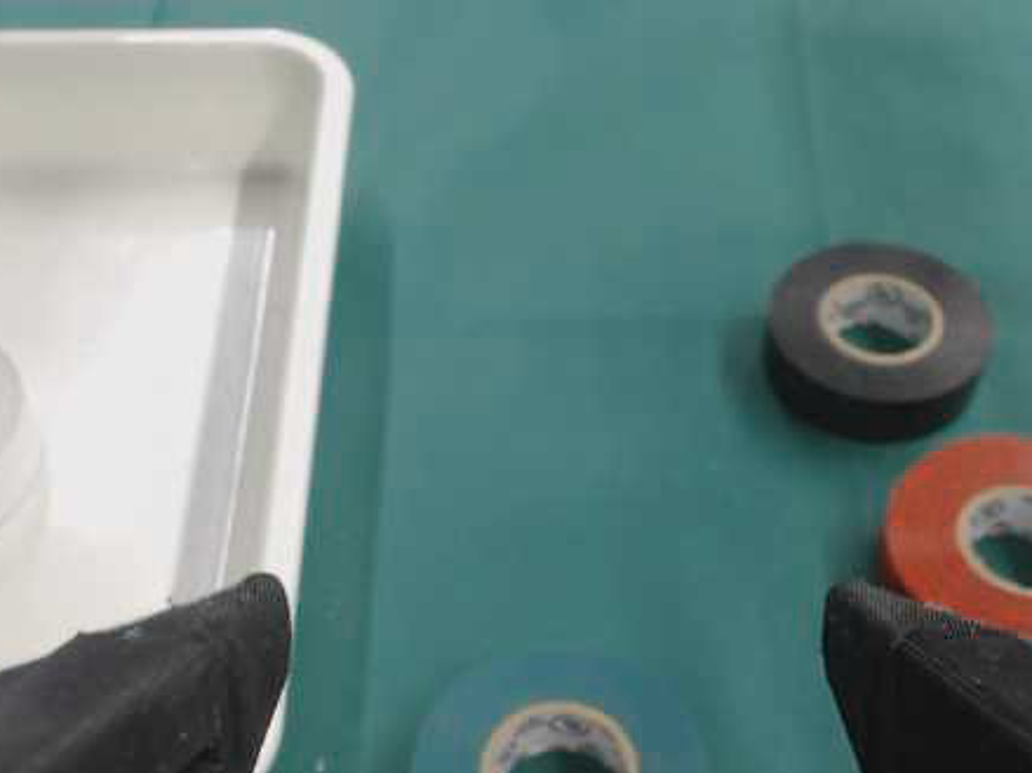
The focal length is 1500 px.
the black tape near x=903, y=381 width, estimated: 63 millimeters
the black tape near x=903, y=381 distance from lens: 429 millimeters
